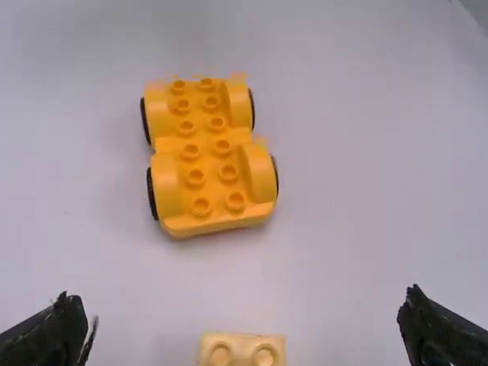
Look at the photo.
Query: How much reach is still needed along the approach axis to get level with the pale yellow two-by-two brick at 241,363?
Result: Approximately 6 mm
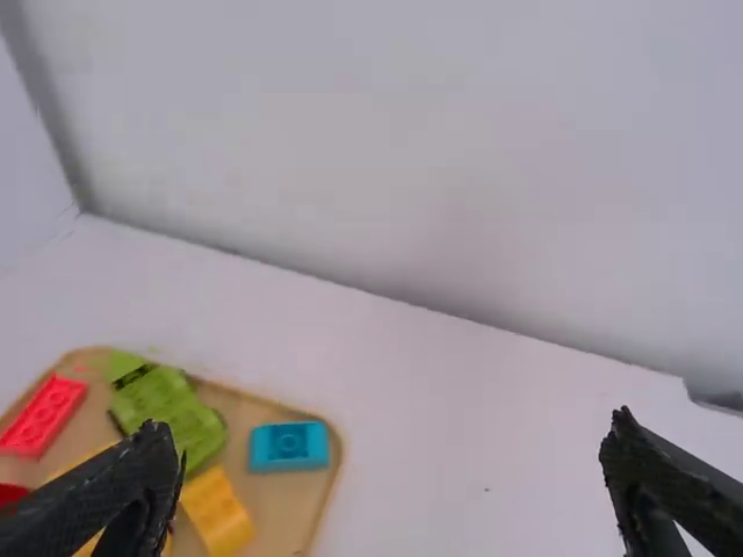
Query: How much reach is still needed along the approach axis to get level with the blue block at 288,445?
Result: Approximately 193 mm
